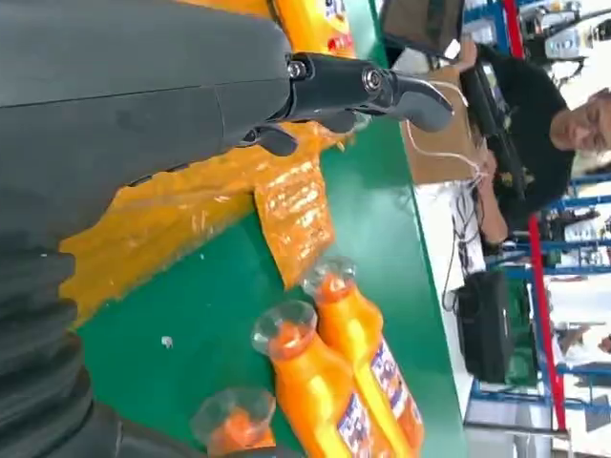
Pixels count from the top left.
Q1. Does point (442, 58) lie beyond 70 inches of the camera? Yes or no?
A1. No

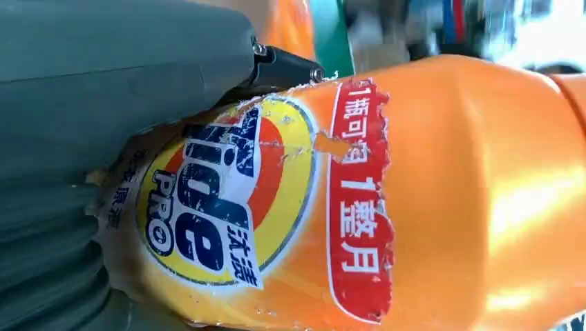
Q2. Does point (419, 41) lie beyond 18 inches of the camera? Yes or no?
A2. Yes

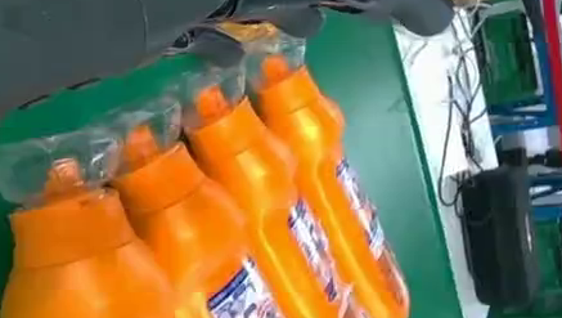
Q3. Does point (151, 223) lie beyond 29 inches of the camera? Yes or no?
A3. No

